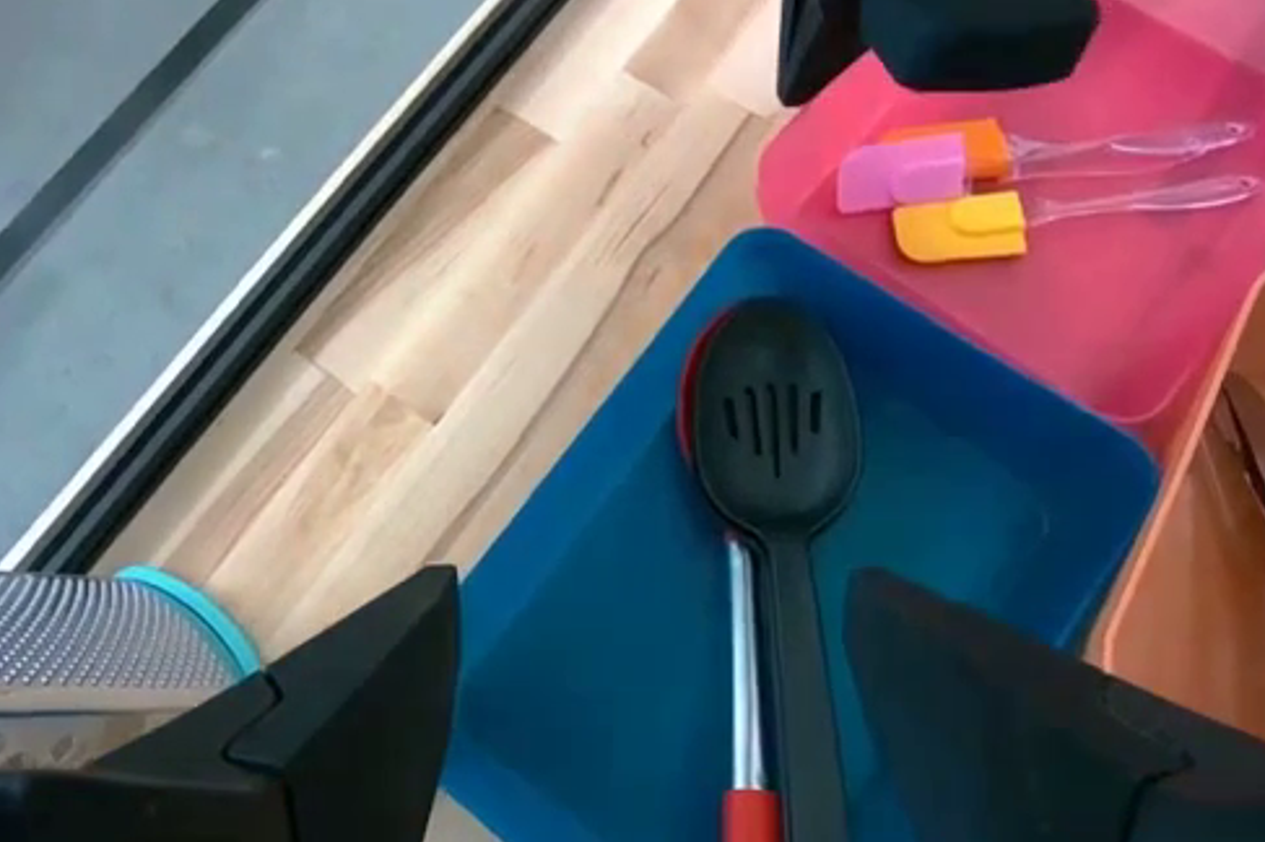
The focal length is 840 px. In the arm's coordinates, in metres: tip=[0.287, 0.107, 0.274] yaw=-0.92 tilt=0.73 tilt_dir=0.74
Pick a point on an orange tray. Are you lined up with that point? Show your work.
Orange tray: pixel (1198, 640)
Where the gripper would land, going straight down: (652, 732)
Offset right in the picture ≈ 0.225 m
Offset up in the picture ≈ 0.033 m
Picture right, in the arm's axes = (cos(yaw), sin(yaw)) = (cos(-0.92), sin(-0.92)) = (0.606, -0.796)
Picture up, in the arm's axes = (-sin(yaw), cos(yaw)) = (0.796, 0.606)
Move = offset right · picture right + offset up · picture up = 0.225 · (0.606, -0.796) + 0.033 · (0.796, 0.606) = (0.163, -0.159) m
New position = tip + move = (0.287, 0.107) + (0.163, -0.159) = (0.450, -0.052) m
Length of the move = √(0.163² + (-0.159)²) = 0.228 m
Lined up (within 0.02 m)? 0.228 ≥ 0.02, so no
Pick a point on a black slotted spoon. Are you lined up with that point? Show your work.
Black slotted spoon: pixel (775, 419)
Where the gripper would land, going straight down: (652, 732)
Offset right in the picture ≈ 0.056 m
Offset up in the picture ≈ 0.123 m
Picture right, in the arm's axes = (cos(yaw), sin(yaw)) = (cos(-0.92), sin(-0.92)) = (0.606, -0.796)
Picture up, in the arm's axes = (-sin(yaw), cos(yaw)) = (0.796, 0.606)
Move = offset right · picture right + offset up · picture up = 0.056 · (0.606, -0.796) + 0.123 · (0.796, 0.606) = (0.132, 0.030) m
New position = tip + move = (0.287, 0.107) + (0.132, 0.030) = (0.419, 0.137) m
Length of the move = √(0.132² + 0.030²) = 0.135 m
Lined up (within 0.02 m)? 0.135 ≥ 0.02, so no
